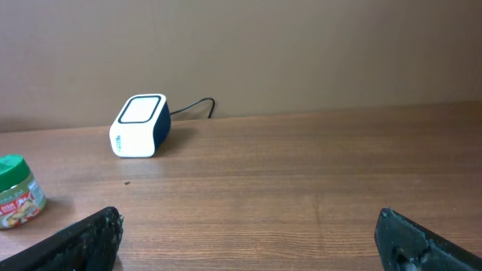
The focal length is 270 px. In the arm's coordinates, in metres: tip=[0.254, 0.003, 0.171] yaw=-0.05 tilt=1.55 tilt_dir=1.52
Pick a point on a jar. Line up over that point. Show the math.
Jar: at (18, 200)
Going straight down, the gripper lands: below the picture
Error right in the picture: about -0.328 m
Error up in the picture: about 0.204 m
Picture right, in the arm's axes = (cos(yaw), sin(yaw)) = (cos(-0.05), sin(-0.05)) = (0.999, -0.050)
Picture up, in the arm's axes = (-sin(yaw), cos(yaw)) = (0.050, 0.999)
Move = error right * picture right + error up * picture up = -0.328 * (0.999, -0.050) + 0.204 * (0.050, 0.999) = (-0.317, 0.220) m
Goal = tip + move = (0.254, 0.003) + (-0.317, 0.220) = (-0.063, 0.223) m
Length of the move = sqrt((-0.317)^2 + 0.220^2) = 0.386 m
Lined up before moving (within 0.02 m)? 0.386 >= 0.02, so no
